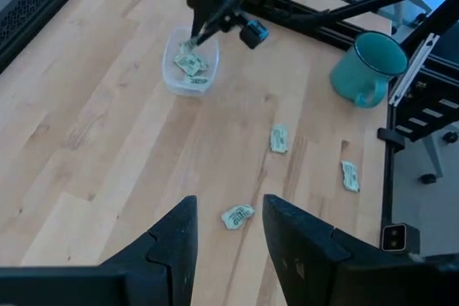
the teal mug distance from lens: 548 mm
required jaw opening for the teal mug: 93 mm
